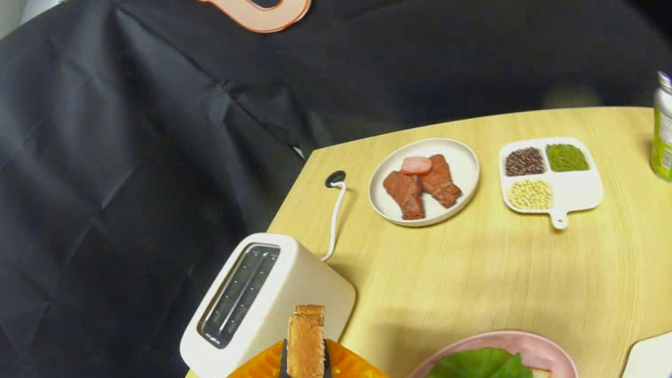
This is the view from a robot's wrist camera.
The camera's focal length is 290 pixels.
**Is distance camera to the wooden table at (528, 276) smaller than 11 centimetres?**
No

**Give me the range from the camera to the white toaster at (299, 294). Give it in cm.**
29.3 centimetres

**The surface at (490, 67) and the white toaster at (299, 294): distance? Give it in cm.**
61.7 centimetres

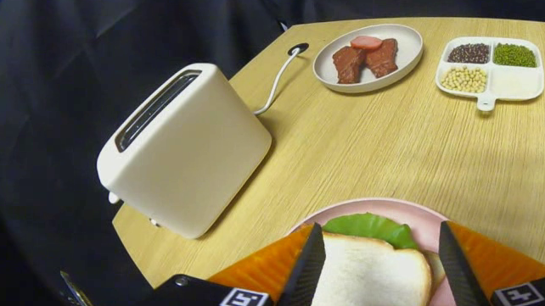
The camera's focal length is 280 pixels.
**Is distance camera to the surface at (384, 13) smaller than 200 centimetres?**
Yes

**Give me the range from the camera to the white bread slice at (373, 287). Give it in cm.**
18.9 centimetres

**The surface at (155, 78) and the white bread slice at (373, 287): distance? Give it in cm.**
93.5 centimetres

